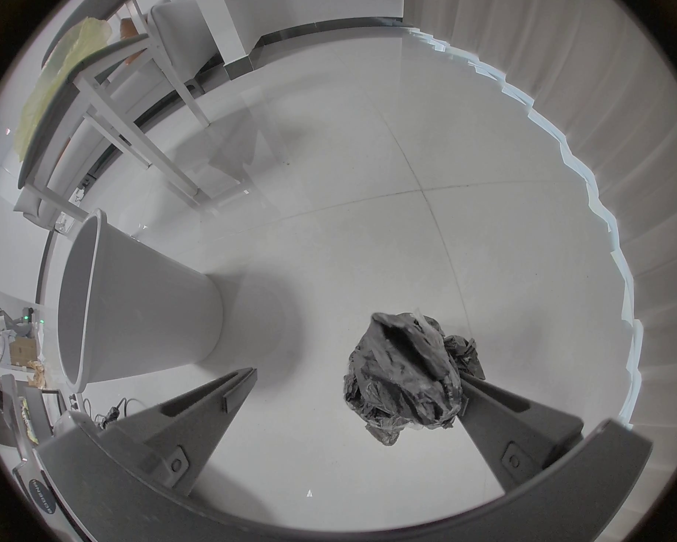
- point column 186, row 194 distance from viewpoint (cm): 43
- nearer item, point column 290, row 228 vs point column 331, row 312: point column 331, row 312
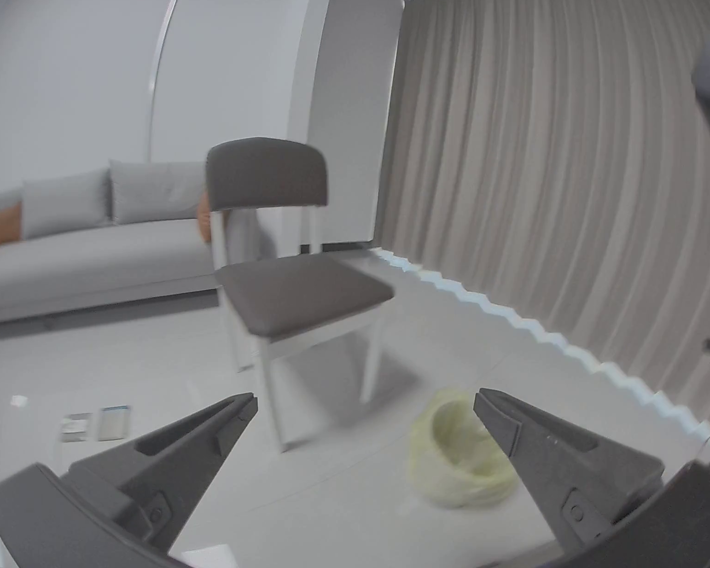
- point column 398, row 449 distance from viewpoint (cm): 62
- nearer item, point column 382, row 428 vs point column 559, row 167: point column 382, row 428
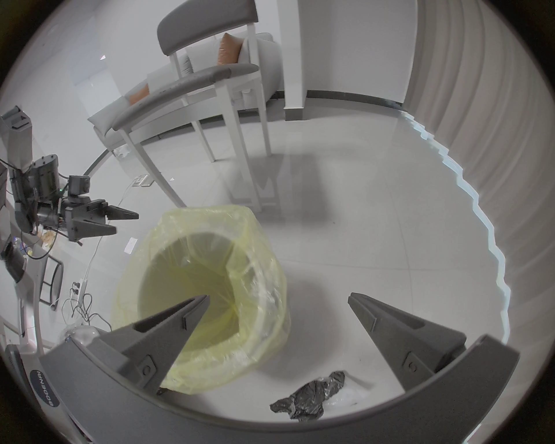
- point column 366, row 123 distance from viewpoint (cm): 93
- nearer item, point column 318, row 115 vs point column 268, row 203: point column 268, row 203
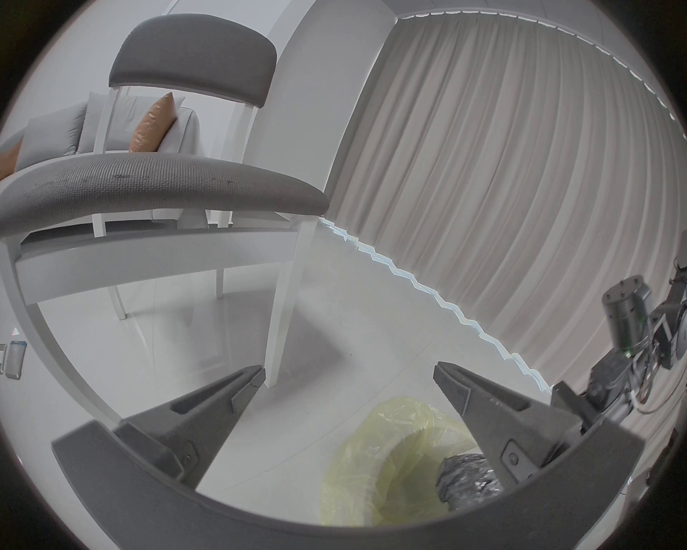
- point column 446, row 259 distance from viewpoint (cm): 123
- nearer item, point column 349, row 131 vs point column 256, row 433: point column 256, row 433
